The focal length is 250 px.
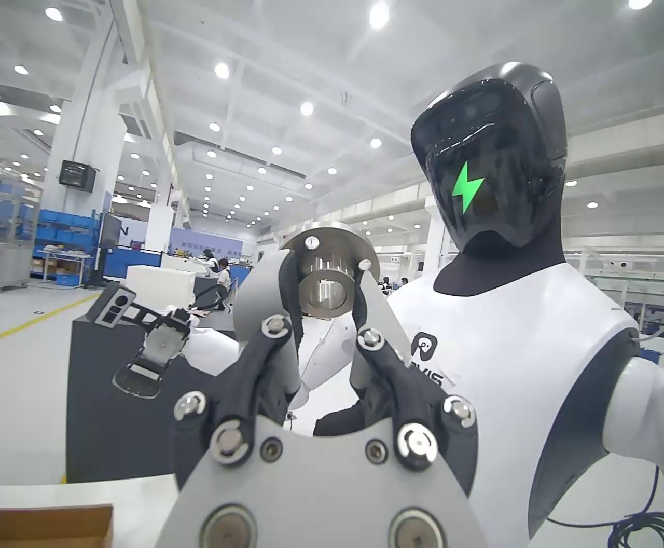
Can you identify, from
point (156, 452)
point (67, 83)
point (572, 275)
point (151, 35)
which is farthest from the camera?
point (67, 83)

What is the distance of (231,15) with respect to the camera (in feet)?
10.786

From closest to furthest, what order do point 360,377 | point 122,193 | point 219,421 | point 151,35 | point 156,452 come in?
point 219,421 → point 360,377 → point 156,452 → point 151,35 → point 122,193

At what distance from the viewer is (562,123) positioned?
26.2cm

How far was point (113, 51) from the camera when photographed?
3997 mm

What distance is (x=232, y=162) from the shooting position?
699.3cm

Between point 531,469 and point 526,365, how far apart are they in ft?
0.311

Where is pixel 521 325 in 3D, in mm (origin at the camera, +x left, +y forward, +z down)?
(-207, 251, 50)

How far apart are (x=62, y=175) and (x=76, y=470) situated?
5775 mm

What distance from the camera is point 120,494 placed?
491 mm

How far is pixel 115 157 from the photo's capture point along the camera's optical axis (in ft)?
15.644

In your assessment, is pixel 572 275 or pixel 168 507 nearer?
pixel 572 275

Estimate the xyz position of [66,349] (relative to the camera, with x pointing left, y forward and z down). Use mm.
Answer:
(2877, 2580, 806)

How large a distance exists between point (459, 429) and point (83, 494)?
0.796 metres

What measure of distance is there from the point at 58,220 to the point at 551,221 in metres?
6.880

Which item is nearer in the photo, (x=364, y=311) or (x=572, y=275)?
(x=364, y=311)

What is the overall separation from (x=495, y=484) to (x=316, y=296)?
27.0 centimetres

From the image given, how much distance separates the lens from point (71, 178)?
434.1cm

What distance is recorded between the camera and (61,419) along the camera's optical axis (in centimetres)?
159.6

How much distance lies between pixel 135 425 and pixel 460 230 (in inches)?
55.83

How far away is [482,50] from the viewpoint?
3156 mm

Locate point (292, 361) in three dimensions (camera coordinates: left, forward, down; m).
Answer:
(0.012, 0.093, 0.032)

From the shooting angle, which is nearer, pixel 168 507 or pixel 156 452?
pixel 168 507
